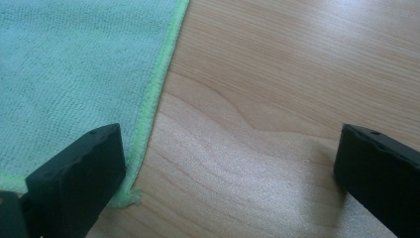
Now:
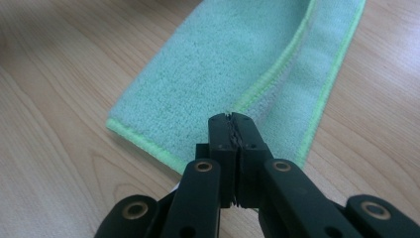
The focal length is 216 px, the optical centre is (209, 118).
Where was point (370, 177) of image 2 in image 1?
[185, 116]
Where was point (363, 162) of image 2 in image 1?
[176, 102]
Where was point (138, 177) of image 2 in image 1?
out of view
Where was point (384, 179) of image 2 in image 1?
[201, 114]
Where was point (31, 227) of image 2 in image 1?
out of view
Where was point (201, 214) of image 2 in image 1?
on the gripper
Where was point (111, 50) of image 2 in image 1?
out of view
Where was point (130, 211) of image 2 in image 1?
on the gripper
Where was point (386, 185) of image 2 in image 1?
[203, 121]
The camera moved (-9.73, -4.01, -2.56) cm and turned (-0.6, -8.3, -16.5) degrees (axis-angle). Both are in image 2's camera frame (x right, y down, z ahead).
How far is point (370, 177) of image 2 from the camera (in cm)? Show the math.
Same point in image 1: (185, 116)
Lens distortion: small
With the camera's turn undone = (185, 116) rotated by (0.6, 8.3, 16.5) degrees = (218, 112)
Shift in x = 218 - 370 = -152 px
Pixels from centre = 218 - 209 = 9 px
Depth = (focal length * move right - pixels from centre * move ahead) / shift = (216 * (-9.73) - 9 * (-2.56)) / (-152) = (-2101.68 - (-23.04)) / (-152) = -2078.64 / (-152) = 13.7 cm
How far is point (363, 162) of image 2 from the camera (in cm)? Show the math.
Same point in image 1: (176, 102)
Lens distortion: small
With the camera's turn undone = (176, 102) rotated by (0.6, 8.3, 16.5) degrees = (213, 96)
Shift in x = 213 - 363 = -150 px
Pixels from centre = 213 - 209 = 4 px
Depth = (focal length * move right - pixels from centre * move ahead) / shift = (216 * (-9.73) - 4 * (-2.56)) / (-150) = (-2101.68 - (-10.24)) / (-150) = -2091.44 / (-150) = 13.9 cm
